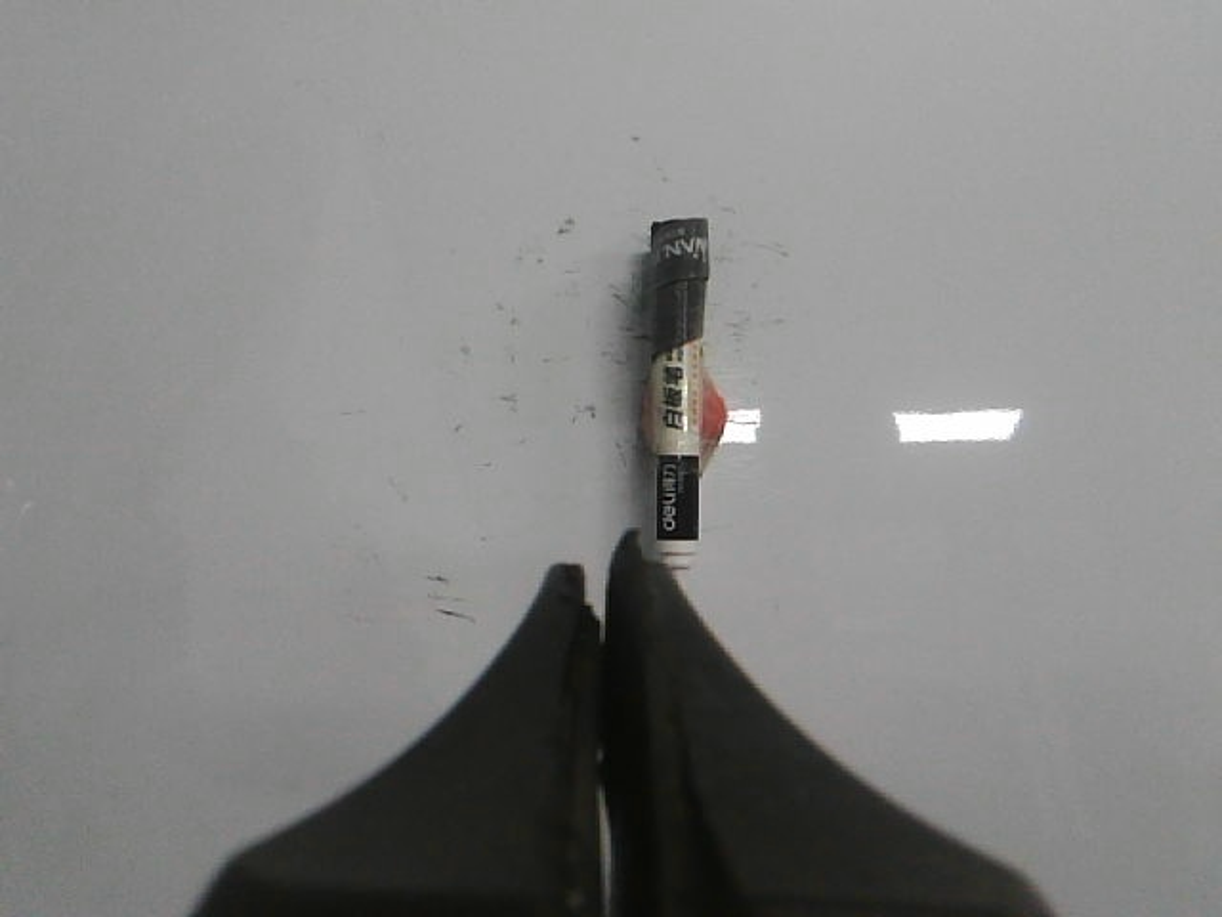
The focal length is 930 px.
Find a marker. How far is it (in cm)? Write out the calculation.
Location: (676, 239)
Edges: (650, 392), (701, 393)
Span in pixels = √((701 - 650)² + (393 - 392)²) = 51 px
Actual span ≈ 1.7 cm
Distance = focal length × actual span / span in pixels = 930 × 1.7 / 51 = 31.0 cm
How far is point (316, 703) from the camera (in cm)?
32.7
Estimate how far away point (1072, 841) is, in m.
0.32
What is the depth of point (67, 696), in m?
0.33
